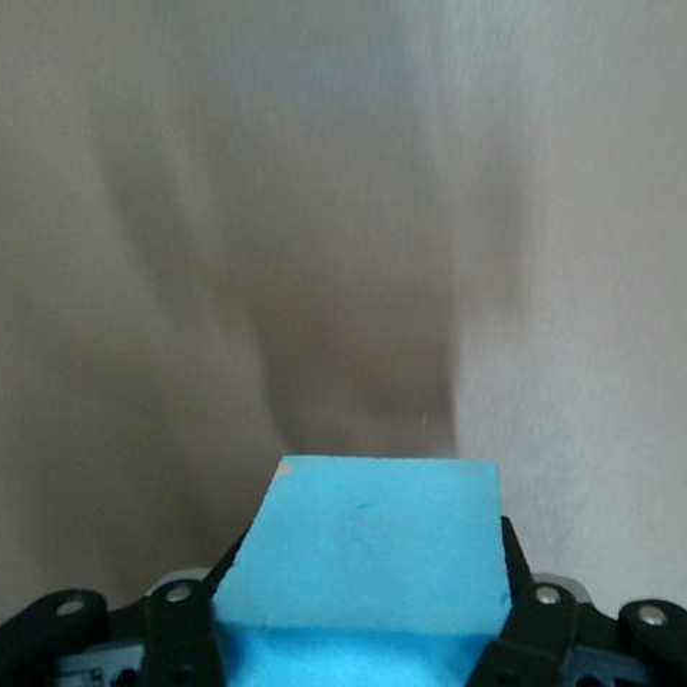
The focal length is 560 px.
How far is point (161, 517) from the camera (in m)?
0.236
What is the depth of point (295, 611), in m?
0.112
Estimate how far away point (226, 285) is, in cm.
20.4
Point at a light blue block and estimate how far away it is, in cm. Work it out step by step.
Position in the image: (364, 580)
Edges: (228, 571), (505, 571)
Size in pixels = 505 - 228 = 277 px
Actual size: about 6.2 cm
Depth = focal length * actual size / size in pixels = 560 * 6.2 / 277 = 12.5 cm
